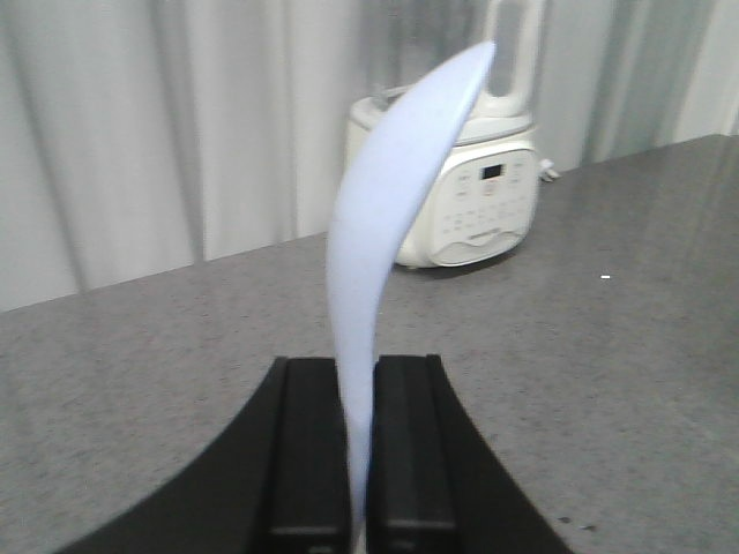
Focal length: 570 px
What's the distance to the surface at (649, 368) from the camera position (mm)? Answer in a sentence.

The camera's distance to the surface at (649, 368) comes out to 543 mm.

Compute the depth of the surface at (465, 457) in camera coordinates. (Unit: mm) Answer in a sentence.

The surface at (465, 457) appears at a camera distance of 83 mm.

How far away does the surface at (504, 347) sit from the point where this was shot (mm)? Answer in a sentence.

The camera sees the surface at (504, 347) at a depth of 571 mm.

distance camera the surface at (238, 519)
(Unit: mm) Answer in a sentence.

The surface at (238, 519) has a depth from the camera of 65 mm.

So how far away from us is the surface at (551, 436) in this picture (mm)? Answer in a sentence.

In this image, the depth of the surface at (551, 436) is roughly 476 mm.

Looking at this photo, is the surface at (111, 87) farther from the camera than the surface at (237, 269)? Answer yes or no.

no

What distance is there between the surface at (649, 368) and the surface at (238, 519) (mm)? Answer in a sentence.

The real-world distance between the surface at (649, 368) and the surface at (238, 519) is approximately 563 mm.

